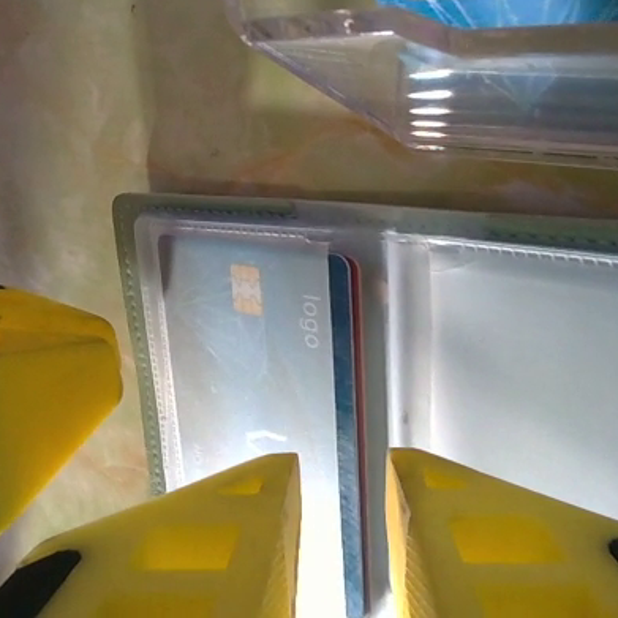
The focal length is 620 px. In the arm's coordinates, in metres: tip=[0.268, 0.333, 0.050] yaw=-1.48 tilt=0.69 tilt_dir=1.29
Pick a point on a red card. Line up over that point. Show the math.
Red card: at (353, 381)
Where the gripper would land: (431, 410)
Offset right in the picture: about -0.017 m
Offset up in the picture: about 0.003 m
Picture right, in the arm's axes = (cos(yaw), sin(yaw)) = (cos(-1.48), sin(-1.48)) = (0.091, -0.996)
Picture up, in the arm's axes = (-sin(yaw), cos(yaw)) = (0.996, 0.091)
Move = offset right * picture right + offset up * picture up = -0.017 * (0.091, -0.996) + 0.003 * (0.996, 0.091) = (0.001, 0.017) m
Goal = tip + move = (0.268, 0.333) + (0.001, 0.017) = (0.269, 0.350) m
Length of the move = sqrt(0.001^2 + 0.017^2) = 0.017 m
Lined up before moving (within 0.02 m)? 0.017 < 0.02, so yes
